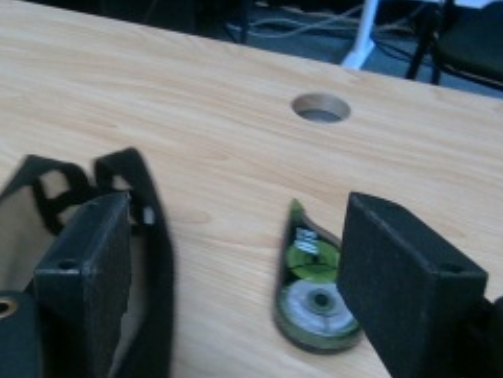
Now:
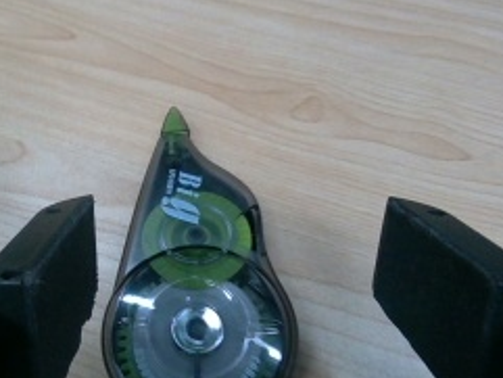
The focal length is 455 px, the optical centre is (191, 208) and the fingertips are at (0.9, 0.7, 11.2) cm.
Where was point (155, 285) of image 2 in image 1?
[296, 280]
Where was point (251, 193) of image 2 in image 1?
[341, 242]
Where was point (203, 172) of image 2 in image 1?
[315, 230]
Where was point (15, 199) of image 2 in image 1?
[207, 240]
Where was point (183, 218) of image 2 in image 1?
[308, 250]
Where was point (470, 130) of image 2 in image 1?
[465, 221]
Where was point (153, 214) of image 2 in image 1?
[291, 248]
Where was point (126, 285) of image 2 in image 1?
[281, 281]
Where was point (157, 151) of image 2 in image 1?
[287, 220]
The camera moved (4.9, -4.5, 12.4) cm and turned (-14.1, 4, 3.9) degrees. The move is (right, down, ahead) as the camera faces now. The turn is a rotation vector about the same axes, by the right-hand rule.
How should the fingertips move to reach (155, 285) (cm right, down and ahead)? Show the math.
Same point in image 1: (296, 280)
Lens distortion: small
Corrected for the turn = (296, 280) rotated by (14.1, -4, -3.9) degrees = (263, 161)
Parallax in y = 161 - 285 = -124 px
Pixels from centre = 161 - 208 = -47 px
Depth = (focal length * move down - pixels from centre * move ahead) / parallax = (455 * (-4.5) - (-47) * 12.4) / (-124) = (-2047.5 - (-582.8)) / (-124) = -1464.7 / (-124) = 11.8 cm
Right of the camera = (x - centre x) * depth / focal length = (155 - 191) * 11.8 / 455 = -0.9 cm
Down from the camera = (y - centre y) * depth / focal length = (285 - 208) * 11.8 / 455 = 2.0 cm
Offset = (right, down, depth) - fingertips = (-0.9, 2.0, 11.8) - (0.9, 0.7, 11.2) = (-1.8, 1.3, 0.6) cm
If I closed now, would that point be between the fingertips? maybe
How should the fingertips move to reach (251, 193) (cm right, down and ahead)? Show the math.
Same point in image 1: (341, 242)
Lens distortion: small
Corrected for the turn = (341, 242) rotated by (14.1, -4, -3.9) degrees = (306, 120)
Parallax in y = 120 - 193 = -73 px
Pixels from centre = 120 - 208 = -88 px
Depth = (focal length * move down - pixels from centre * move ahead) / parallax = (455 * (-4.5) - (-88) * 12.4) / (-73) = (-2047.5 - (-1091.2)) / (-73) = -956.3 / (-73) = 13.1 cm
Right of the camera = (x - centre x) * depth / focal length = (251 - 191) * 13.1 / 455 = 1.7 cm
Down from the camera = (y - centre y) * depth / focal length = (193 - 208) * 13.1 / 455 = -0.4 cm
Offset = (right, down, depth) - fingertips = (1.7, -0.4, 13.1) - (0.9, 0.7, 11.2) = (0.8, -1.1, 1.9) cm
If I closed now, would that point be between the fingertips? no
